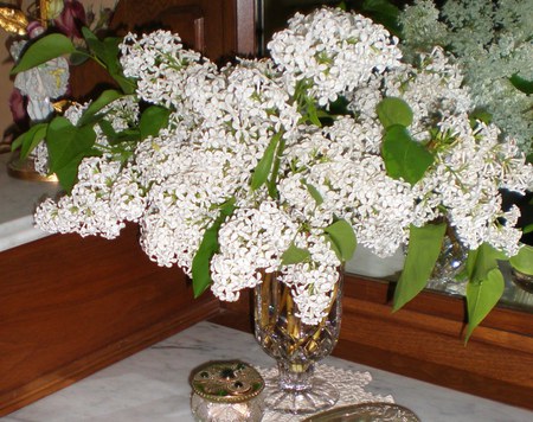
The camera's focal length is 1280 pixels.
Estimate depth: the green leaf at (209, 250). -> 121 cm
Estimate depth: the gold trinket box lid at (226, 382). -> 129 cm
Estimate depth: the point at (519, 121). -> 130 cm
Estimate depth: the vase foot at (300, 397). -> 141 cm
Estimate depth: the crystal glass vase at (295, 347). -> 135 cm
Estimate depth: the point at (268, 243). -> 115 cm
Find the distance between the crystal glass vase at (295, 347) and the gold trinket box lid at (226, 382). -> 10 cm
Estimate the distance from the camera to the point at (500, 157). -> 117 cm
